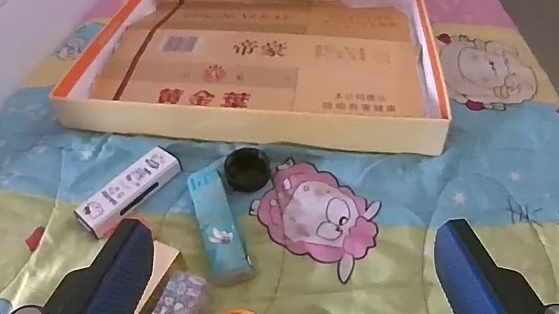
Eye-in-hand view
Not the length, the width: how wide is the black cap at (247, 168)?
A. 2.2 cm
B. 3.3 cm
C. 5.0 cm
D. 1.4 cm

B

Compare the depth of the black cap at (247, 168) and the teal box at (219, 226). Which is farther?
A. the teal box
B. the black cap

B

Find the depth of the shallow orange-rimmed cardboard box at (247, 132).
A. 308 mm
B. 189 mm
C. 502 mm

A

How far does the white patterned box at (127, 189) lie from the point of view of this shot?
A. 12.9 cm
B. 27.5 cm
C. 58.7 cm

B

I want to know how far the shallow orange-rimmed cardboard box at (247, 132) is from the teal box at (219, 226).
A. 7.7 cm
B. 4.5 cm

A

